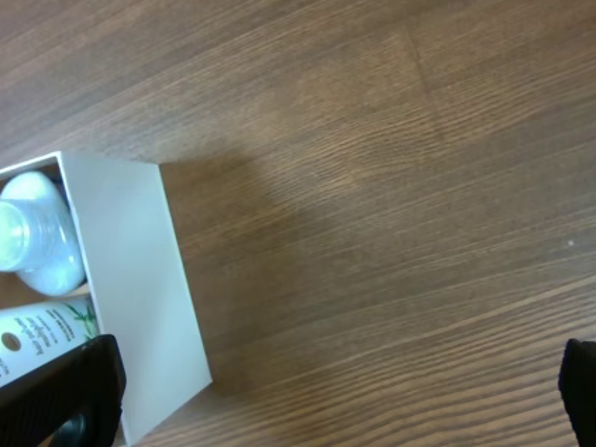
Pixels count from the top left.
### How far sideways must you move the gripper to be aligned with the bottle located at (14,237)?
left: 193 mm

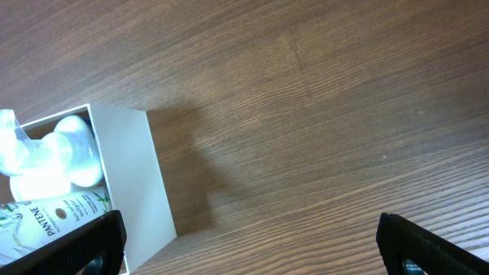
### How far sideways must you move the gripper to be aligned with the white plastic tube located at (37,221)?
left: 196 mm

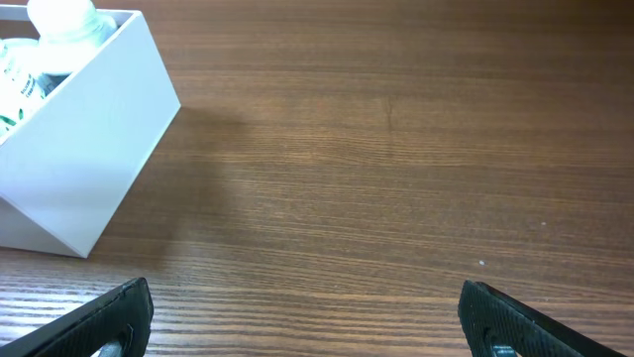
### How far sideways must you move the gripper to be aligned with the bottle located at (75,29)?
left: 176 mm

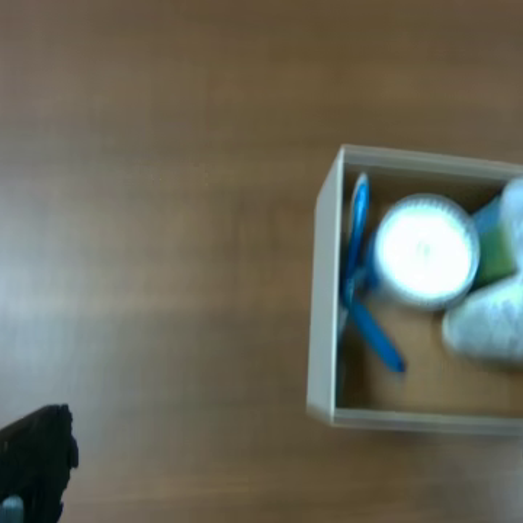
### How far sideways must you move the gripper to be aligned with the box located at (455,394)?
right: 133 mm

